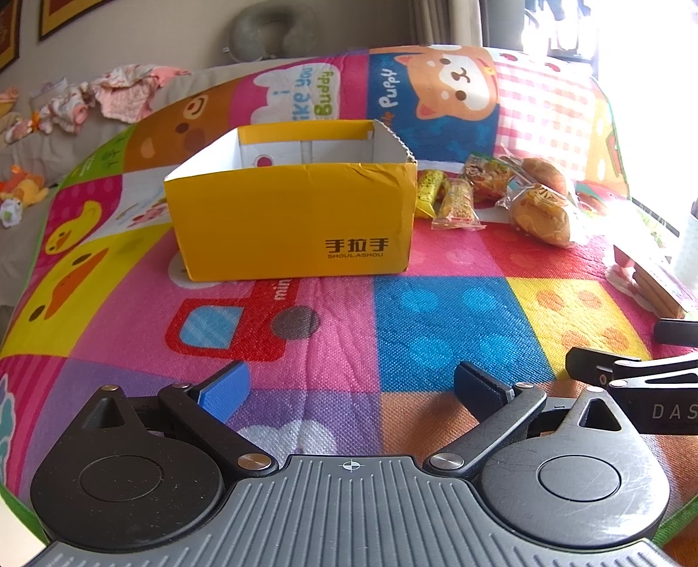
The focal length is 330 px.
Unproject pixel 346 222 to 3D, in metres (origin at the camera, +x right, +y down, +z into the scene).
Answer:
(-0.004, -0.042, 0.193)

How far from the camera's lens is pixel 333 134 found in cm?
32.6

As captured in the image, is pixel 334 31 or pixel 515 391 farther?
pixel 334 31

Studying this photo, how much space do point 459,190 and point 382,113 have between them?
20.0cm

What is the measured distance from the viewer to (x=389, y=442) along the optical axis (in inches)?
4.91

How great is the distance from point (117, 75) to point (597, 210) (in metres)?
1.41

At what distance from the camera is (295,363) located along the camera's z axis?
0.16 metres

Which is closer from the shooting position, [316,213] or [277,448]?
[277,448]

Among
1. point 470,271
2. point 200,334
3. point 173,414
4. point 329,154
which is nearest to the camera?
point 173,414

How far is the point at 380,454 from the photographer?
0.12 m

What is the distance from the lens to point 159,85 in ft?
2.56

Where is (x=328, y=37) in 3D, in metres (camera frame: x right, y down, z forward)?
(-0.083, -0.873, 0.869)

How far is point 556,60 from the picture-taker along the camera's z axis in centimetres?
39.4

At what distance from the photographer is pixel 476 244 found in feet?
0.86

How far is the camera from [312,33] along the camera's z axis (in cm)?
84.5

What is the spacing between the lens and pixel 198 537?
0.04 metres

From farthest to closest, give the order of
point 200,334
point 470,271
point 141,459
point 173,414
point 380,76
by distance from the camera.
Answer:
point 380,76 > point 470,271 > point 200,334 > point 173,414 > point 141,459

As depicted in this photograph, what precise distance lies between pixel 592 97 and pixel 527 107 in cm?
15.7

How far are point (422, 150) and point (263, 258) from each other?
33.5 cm

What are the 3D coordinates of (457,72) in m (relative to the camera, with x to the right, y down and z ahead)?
(0.156, -0.325, 0.387)

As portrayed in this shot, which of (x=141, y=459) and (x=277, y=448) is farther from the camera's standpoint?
(x=277, y=448)

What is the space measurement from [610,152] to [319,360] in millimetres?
628

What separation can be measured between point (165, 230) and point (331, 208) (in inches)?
7.91
